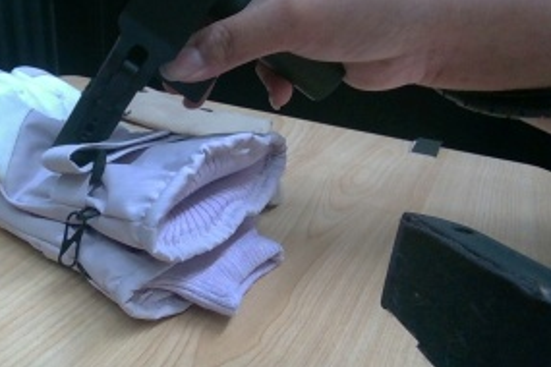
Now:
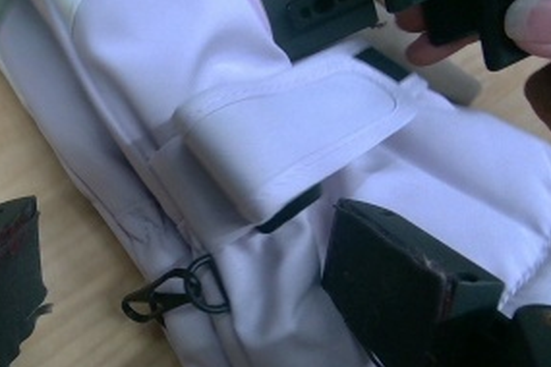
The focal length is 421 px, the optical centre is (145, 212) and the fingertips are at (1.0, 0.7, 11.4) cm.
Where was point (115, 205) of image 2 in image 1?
[50, 235]
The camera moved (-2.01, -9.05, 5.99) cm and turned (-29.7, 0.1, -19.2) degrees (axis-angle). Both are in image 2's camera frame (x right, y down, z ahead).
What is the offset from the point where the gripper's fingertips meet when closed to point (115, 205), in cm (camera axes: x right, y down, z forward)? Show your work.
Same point in image 1: (50, 235)
Lens distortion: small
With the camera's turn undone = (50, 235) rotated by (29.7, -0.1, 19.2) degrees = (74, -34)
Shift in y = -34 - 205 = -239 px
Pixels from centre = -34 - 212 = -246 px
Depth = (focal length * move down - pixels from centre * move ahead) / shift = (421 * (-9.05) - (-246) * 5.99) / (-239) = (-3810.05 - (-1473.54)) / (-239) = -2336.51 / (-239) = 9.8 cm
Right of the camera = (x - centre x) * depth / focal length = (115 - 145) * 9.8 / 421 = -0.7 cm
Down from the camera = (y - centre y) * depth / focal length = (205 - 212) * 9.8 / 421 = -0.2 cm
From the fingertips = (right, down, depth) - fingertips = (-0.7, -0.2, 9.8) - (1.0, 0.7, 11.4) = (-1.7, -0.9, -1.6) cm
Is that point where the fingertips would close? maybe
